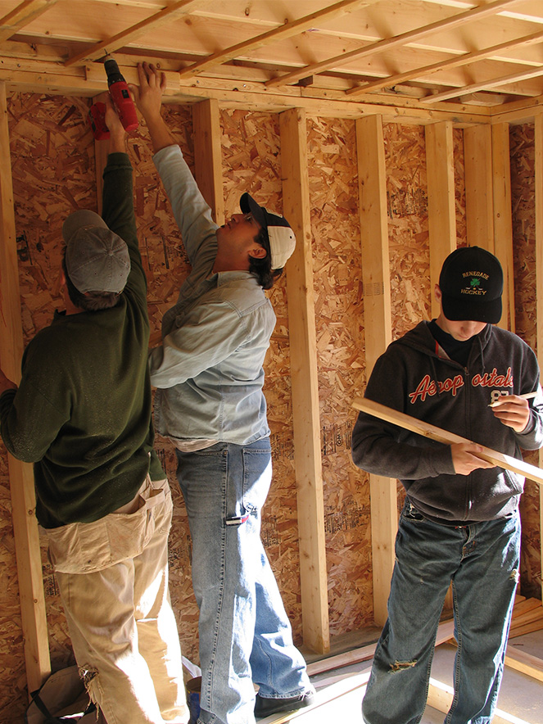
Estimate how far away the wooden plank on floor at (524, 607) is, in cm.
437.5
